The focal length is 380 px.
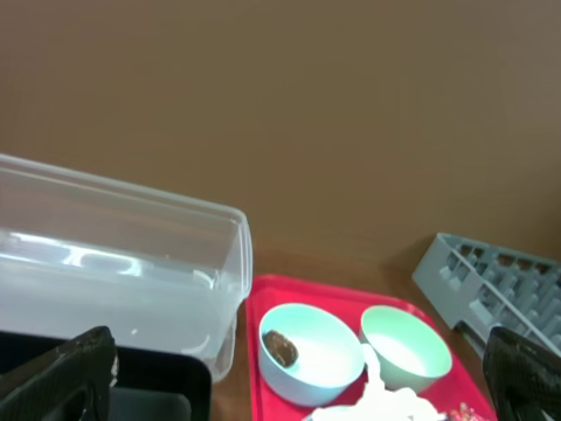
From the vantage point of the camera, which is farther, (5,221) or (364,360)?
(5,221)

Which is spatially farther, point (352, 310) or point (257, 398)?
point (352, 310)

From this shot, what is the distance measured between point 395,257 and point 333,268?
5.79 inches

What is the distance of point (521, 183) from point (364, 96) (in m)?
0.37

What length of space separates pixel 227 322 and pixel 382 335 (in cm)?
24.8

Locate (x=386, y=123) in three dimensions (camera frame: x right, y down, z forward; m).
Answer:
(0.175, -0.144, 0.617)

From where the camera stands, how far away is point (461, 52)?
578mm

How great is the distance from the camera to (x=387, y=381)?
16.76 inches

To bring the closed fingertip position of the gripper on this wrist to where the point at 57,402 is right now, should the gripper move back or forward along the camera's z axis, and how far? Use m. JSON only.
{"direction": "back", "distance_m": 0.018}

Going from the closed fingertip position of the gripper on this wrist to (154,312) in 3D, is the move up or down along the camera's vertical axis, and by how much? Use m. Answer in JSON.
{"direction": "down", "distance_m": 0.062}

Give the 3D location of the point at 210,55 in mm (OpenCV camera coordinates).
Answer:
(-98, -220, 546)

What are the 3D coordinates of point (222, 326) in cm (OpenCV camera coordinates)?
(-5.7, 11.7, 38.3)

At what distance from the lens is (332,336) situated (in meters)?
0.45

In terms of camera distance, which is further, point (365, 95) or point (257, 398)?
point (365, 95)

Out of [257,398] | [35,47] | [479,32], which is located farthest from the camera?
[479,32]

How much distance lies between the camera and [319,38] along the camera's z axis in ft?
1.80

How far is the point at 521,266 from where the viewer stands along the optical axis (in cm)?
77.5

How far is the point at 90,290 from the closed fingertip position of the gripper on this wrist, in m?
0.30

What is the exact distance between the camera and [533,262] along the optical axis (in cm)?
77.8

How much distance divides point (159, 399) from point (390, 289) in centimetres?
44.5

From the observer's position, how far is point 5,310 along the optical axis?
0.35 meters

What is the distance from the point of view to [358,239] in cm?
71.0

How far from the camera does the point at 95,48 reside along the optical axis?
1.729ft

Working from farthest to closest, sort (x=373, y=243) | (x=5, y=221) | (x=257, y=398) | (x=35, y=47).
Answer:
(x=373, y=243), (x=35, y=47), (x=5, y=221), (x=257, y=398)

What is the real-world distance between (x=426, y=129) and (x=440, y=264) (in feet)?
0.81

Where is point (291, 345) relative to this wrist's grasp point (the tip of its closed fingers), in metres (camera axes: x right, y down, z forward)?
(0.008, 0.113, 0.317)

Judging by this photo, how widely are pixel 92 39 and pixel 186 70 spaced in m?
0.12
